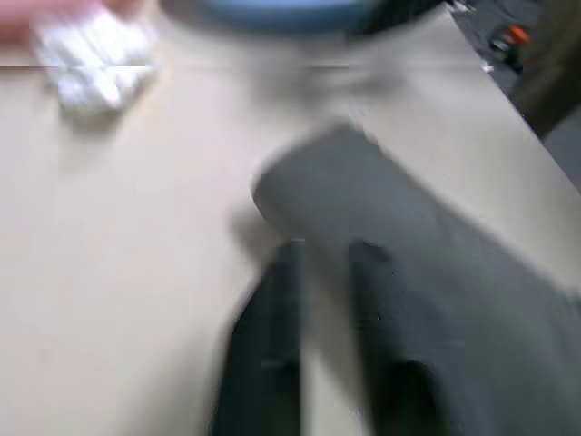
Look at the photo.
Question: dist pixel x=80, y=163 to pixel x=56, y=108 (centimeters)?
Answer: roughly 5.7 cm

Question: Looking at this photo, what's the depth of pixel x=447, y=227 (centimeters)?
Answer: roughly 14.4 cm

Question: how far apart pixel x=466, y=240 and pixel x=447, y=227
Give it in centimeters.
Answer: roughly 0.9 cm

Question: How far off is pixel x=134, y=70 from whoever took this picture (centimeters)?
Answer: roughly 23.2 cm

